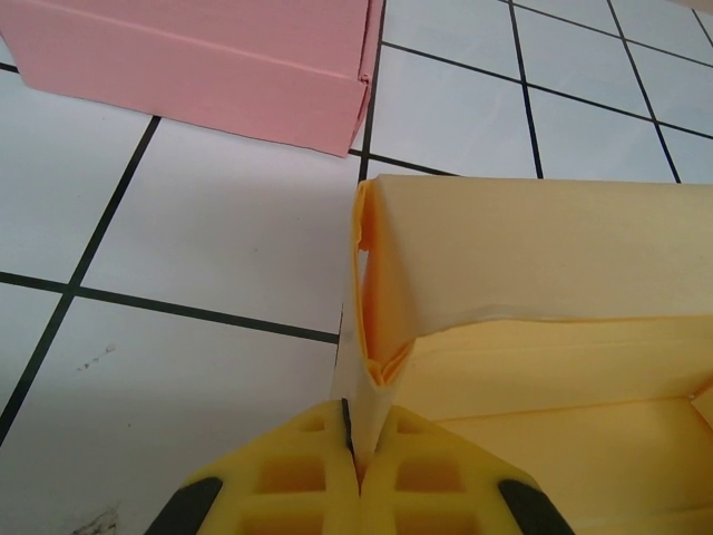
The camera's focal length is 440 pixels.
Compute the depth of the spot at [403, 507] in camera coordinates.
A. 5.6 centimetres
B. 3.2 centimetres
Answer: A
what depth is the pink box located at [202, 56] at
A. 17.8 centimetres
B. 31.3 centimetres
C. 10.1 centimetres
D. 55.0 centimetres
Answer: A
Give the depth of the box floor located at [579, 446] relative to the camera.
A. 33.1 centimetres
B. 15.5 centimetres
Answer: B
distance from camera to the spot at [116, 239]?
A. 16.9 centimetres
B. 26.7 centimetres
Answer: A
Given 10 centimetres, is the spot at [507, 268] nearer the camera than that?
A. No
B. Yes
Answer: B
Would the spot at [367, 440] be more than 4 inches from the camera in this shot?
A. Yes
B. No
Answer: B
